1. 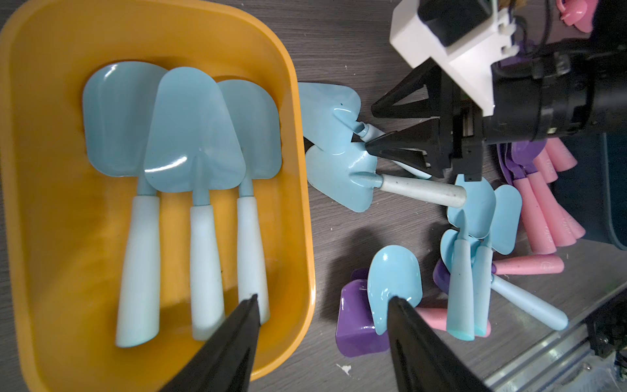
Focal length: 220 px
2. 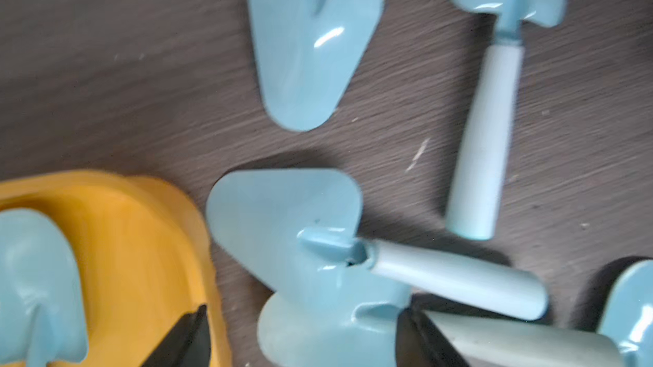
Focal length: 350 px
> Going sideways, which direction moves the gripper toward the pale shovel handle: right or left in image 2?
Right.
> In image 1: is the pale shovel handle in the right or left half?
Right.
